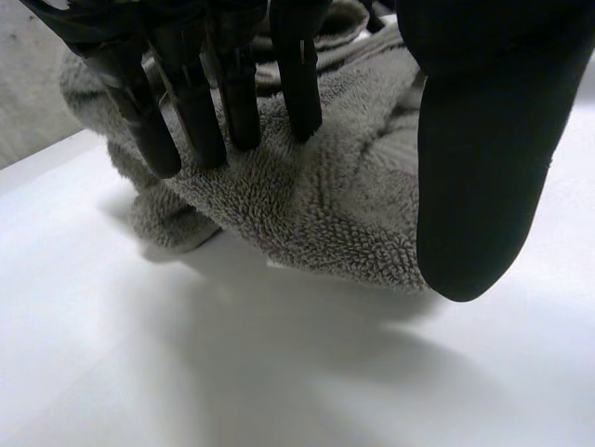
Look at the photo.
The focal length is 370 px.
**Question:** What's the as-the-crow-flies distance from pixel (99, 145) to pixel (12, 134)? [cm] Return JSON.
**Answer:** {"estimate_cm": 15.0}

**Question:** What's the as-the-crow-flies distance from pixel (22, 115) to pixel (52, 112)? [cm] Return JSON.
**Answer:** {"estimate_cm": 4.1}

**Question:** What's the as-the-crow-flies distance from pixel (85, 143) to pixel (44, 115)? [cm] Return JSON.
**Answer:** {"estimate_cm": 10.1}

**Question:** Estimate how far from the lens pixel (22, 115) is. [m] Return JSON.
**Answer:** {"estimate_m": 0.560}

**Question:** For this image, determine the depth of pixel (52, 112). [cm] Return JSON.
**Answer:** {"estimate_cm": 58.6}

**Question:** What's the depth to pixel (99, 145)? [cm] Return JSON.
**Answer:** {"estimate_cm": 53.5}

